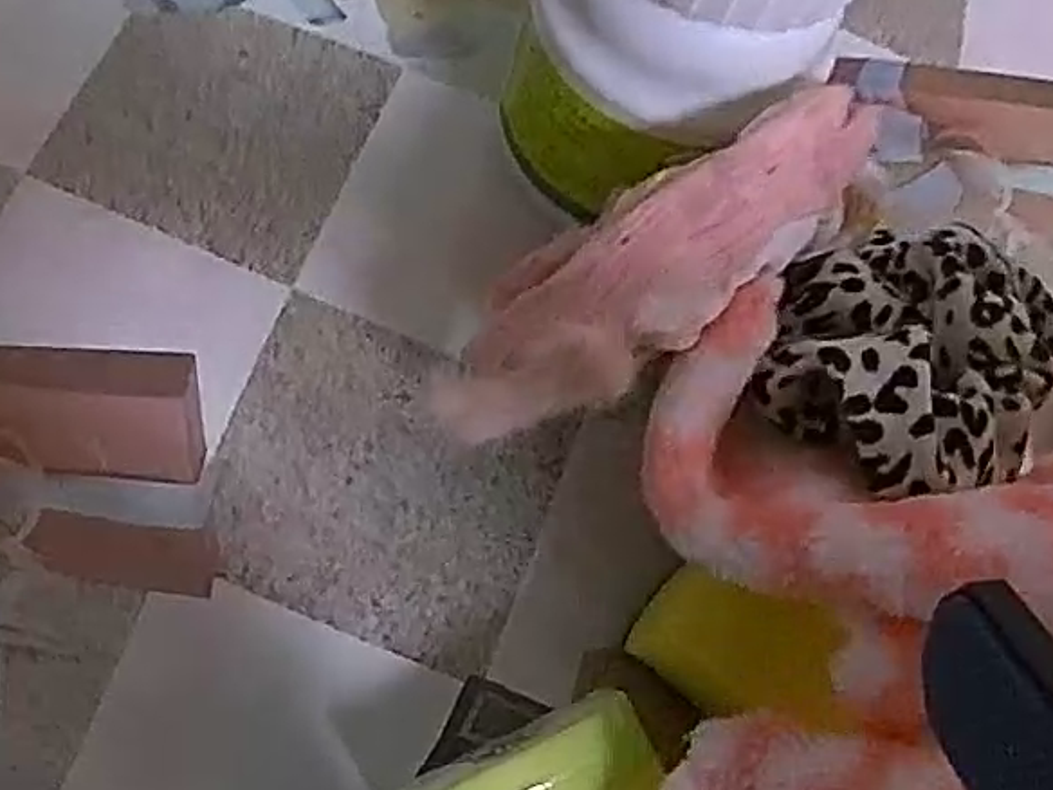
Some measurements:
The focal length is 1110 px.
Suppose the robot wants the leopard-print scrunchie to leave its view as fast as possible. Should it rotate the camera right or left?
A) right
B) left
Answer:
B
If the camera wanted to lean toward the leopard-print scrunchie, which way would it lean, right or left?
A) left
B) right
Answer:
B
